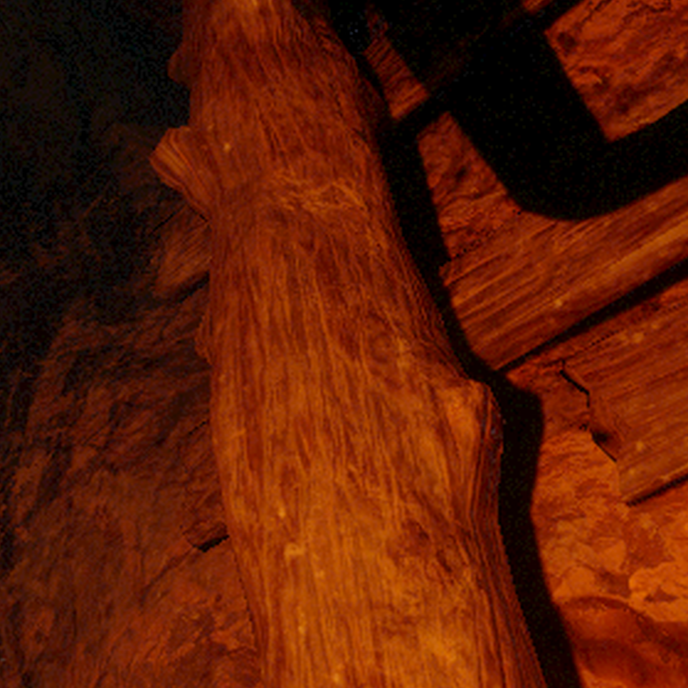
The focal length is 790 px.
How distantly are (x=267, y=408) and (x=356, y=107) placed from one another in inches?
27.8

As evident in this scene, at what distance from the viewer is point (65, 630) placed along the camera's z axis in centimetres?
217

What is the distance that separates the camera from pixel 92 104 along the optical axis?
3.42m

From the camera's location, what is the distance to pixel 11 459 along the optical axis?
267 centimetres

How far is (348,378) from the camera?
1.05 meters

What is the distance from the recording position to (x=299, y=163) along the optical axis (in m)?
1.35

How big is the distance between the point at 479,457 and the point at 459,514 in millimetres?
81

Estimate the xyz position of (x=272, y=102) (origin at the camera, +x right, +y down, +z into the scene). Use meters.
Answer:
(-0.12, -0.42, 1.43)

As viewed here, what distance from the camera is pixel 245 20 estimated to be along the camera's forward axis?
5.07ft

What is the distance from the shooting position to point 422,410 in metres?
1.02

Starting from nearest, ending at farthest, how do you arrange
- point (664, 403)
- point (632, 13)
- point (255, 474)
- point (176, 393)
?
point (255, 474) < point (664, 403) < point (632, 13) < point (176, 393)

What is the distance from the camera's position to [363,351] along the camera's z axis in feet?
3.54

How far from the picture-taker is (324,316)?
43.7 inches

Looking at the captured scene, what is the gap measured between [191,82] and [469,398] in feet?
3.50

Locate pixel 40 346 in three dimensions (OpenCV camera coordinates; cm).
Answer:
(-109, 2, 298)

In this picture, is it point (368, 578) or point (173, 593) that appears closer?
point (368, 578)

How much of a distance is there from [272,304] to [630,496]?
0.57 m

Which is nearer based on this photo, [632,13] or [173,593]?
[632,13]

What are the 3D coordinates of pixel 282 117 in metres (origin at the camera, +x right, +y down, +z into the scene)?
(-0.10, -0.39, 1.41)

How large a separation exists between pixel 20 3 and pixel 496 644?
3.24 meters

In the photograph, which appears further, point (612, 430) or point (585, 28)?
point (585, 28)

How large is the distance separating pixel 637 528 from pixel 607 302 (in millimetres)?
363

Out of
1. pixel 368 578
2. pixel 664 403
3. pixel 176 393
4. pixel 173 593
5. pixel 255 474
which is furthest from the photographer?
pixel 176 393
